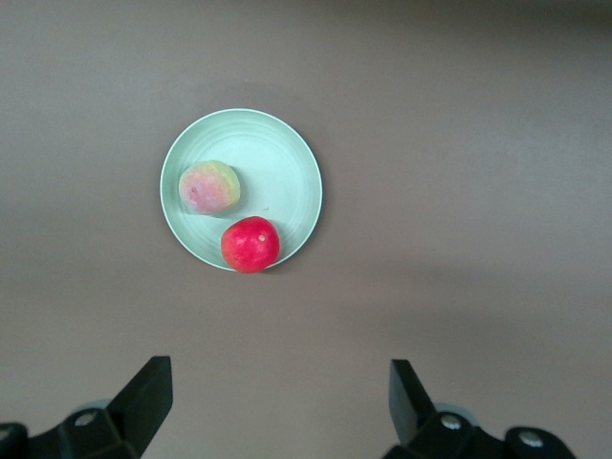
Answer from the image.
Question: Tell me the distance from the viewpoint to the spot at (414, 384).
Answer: Approximately 12 cm.

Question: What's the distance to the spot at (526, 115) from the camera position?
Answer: About 52 cm from the camera.

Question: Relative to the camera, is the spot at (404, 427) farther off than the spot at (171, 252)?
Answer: no

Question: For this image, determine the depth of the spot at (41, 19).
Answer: The spot at (41, 19) sits about 51 cm away.

